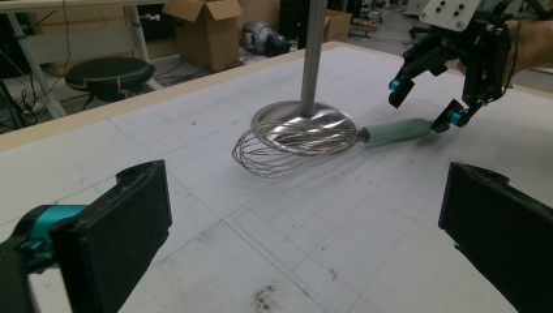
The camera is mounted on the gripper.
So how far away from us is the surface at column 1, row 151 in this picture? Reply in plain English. The surface at column 1, row 151 appears at a camera distance of 32.2 cm.
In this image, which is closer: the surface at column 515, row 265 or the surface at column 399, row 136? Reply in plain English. Between the surface at column 515, row 265 and the surface at column 399, row 136, the one that comes first in depth is the surface at column 515, row 265.
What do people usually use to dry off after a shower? A towel
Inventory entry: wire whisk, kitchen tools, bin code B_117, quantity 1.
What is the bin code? B_117
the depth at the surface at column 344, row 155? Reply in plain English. The distance from the camera to the surface at column 344, row 155 is 34.3 cm.
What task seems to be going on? Robot handling a whisk
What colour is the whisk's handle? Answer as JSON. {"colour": "green"}
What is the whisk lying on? The whisk is lying on the white table.
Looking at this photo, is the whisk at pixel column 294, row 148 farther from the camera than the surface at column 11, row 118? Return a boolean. False
